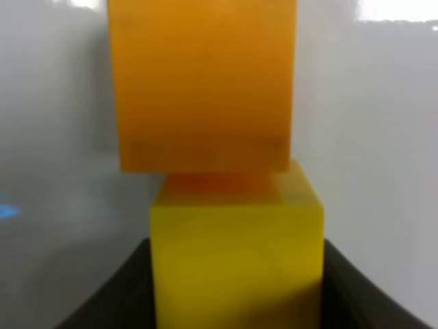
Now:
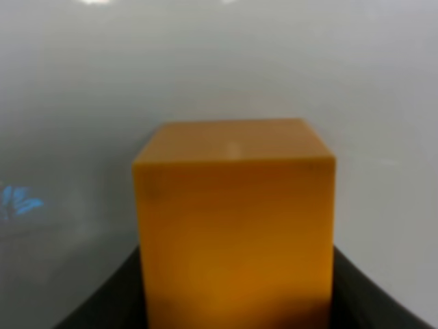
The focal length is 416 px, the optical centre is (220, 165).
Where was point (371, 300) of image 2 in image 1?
on the gripper
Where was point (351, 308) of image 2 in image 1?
on the gripper
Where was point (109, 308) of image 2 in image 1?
on the gripper
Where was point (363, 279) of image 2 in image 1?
on the gripper
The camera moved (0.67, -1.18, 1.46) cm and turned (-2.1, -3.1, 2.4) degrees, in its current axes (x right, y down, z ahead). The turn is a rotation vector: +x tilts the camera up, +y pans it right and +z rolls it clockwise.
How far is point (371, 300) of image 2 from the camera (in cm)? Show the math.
Match in image 1: it moves with the camera, so can't triangulate
Depth ≈ 10.0 cm
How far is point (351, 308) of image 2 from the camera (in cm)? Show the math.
Match in image 1: it moves with the camera, so can't triangulate
Depth ≈ 10.7 cm
